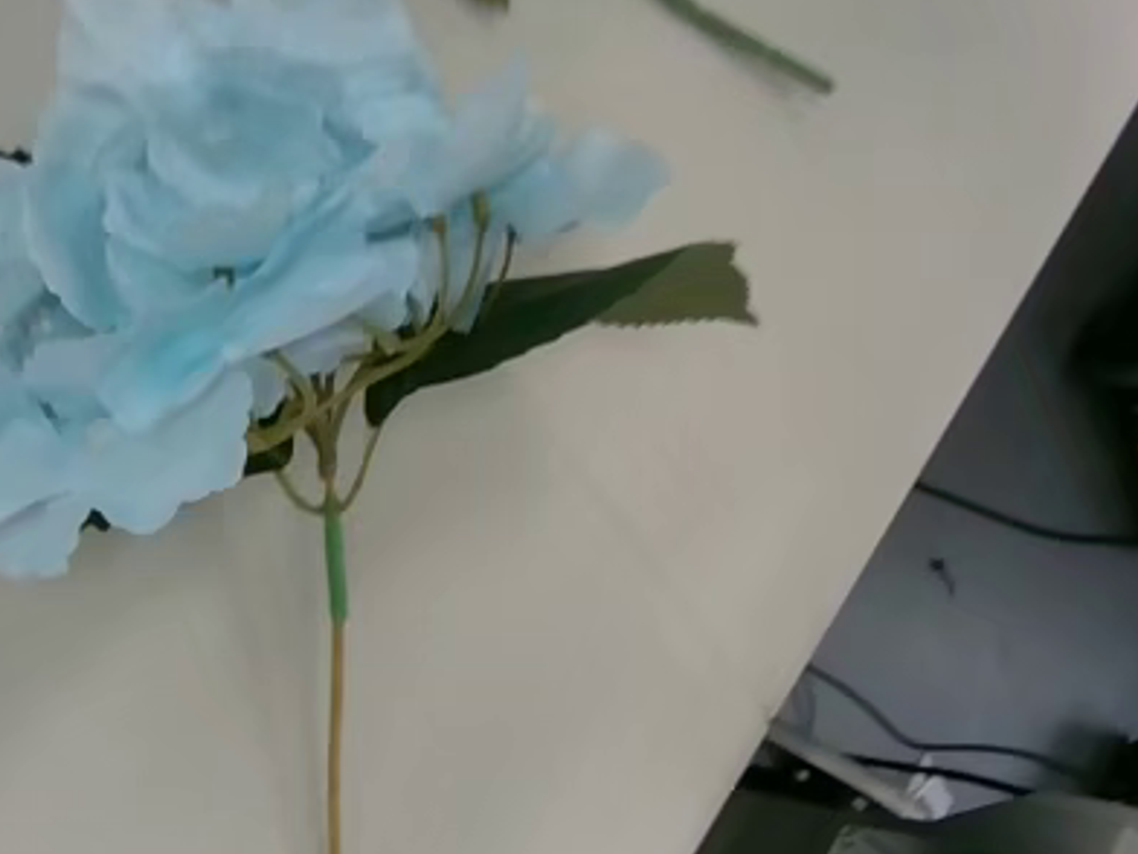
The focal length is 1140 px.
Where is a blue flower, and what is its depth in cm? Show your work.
Position in the image: (184, 216)
Edge pixels: (67, 9), (312, 373)
Size in pixels = √((312 - 67)² + (373 - 9)²) = 439 px
Physical size ≈ 8.4 cm
Depth = focal length · physical size / size in pixels = 1140 · 8.4 / 439 = 21.8 cm
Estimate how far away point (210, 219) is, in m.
0.20
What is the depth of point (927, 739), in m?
1.84
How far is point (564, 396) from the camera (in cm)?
35.4
